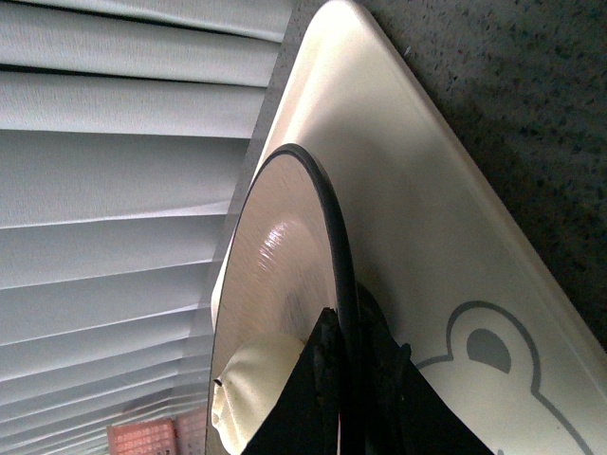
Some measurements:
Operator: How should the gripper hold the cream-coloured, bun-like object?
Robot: Gently, without squashing it
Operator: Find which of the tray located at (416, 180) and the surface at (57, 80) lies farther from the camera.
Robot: It would be the surface at (57, 80).
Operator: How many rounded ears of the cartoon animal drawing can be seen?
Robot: One
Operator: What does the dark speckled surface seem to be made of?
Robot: Stone, or something stone-like
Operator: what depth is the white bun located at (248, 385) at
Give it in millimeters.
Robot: The white bun located at (248, 385) sits about 139 millimetres away.
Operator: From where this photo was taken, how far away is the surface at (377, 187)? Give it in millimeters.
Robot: Roughly 165 millimetres from the viewpoint.
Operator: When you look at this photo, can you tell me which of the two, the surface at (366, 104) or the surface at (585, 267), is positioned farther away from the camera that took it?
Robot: Looks like the surface at (366, 104).
